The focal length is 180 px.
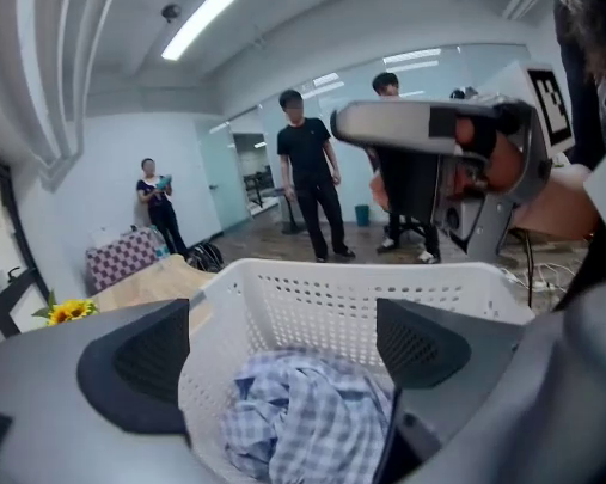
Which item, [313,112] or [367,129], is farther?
[313,112]

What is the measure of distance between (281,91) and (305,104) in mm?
479

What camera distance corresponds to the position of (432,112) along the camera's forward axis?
0.084 metres

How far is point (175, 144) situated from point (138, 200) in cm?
112.1

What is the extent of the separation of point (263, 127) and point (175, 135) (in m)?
1.565

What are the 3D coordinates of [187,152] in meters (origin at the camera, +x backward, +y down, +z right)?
(-2.485, -1.509, -1.990)

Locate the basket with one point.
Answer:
(383,277)

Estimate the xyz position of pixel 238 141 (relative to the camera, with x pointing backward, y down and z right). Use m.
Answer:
(-3.343, -2.149, -1.377)

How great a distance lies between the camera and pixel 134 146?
1760 mm

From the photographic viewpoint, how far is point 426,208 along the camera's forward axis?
0.446ft

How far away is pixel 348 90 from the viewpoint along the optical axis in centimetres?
201.7

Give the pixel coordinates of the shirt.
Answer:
(304, 428)

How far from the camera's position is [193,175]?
8.694 feet

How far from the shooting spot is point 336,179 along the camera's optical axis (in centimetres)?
165.8

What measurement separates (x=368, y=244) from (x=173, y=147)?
3.329 metres

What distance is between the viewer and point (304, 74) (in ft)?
6.705

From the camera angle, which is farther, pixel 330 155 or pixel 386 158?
pixel 330 155

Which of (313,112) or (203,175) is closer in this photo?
(313,112)

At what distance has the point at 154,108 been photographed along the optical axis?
6.058ft
